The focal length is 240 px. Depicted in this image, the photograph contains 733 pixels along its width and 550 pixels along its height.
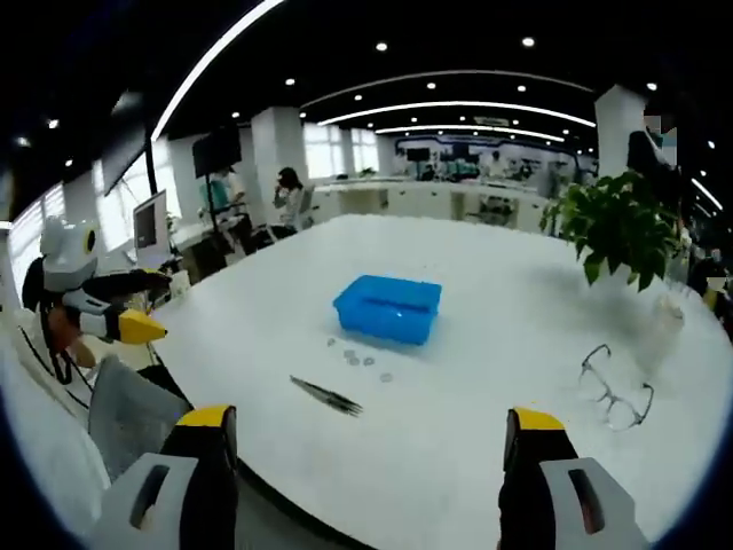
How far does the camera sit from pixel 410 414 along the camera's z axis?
258mm

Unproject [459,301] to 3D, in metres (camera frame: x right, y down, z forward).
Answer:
(0.182, 0.016, 0.463)

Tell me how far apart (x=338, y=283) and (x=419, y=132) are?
557.1cm

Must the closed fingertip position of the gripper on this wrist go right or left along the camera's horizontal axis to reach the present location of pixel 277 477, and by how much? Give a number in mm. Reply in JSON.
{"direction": "left", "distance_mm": 98}

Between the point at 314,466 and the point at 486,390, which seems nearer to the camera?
the point at 314,466

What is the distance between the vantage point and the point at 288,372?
316 millimetres

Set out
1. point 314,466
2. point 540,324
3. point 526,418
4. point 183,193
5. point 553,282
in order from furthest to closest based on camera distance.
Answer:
point 183,193
point 553,282
point 540,324
point 314,466
point 526,418

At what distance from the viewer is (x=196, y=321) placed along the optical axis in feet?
1.368

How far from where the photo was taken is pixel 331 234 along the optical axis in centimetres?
86.3

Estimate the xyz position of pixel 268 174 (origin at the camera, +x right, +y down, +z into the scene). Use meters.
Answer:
(-1.757, -2.092, 3.623)

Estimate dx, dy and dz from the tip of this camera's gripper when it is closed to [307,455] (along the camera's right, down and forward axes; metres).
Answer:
(-0.070, 0.111, 0.087)

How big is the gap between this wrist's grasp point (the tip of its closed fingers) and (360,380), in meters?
0.189

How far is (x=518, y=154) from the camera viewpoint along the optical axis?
3.867 m

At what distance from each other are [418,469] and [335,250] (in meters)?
0.628

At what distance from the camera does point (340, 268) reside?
603 mm

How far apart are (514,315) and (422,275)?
0.235 m

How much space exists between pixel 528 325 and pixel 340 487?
15.98 inches

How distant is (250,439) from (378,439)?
0.490 ft

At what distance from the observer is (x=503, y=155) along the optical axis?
4053mm

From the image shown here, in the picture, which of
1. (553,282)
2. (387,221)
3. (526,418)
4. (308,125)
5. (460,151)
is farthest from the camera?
(460,151)

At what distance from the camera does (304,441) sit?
227 millimetres

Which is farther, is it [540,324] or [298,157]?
[298,157]

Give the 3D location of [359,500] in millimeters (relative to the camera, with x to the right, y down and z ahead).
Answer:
(-9, 196, 170)

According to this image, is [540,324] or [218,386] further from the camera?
[540,324]

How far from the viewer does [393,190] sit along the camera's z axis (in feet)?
9.233

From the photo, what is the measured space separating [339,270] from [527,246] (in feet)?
2.284

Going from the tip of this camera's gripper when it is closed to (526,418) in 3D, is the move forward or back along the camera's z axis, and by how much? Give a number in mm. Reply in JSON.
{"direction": "back", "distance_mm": 46}
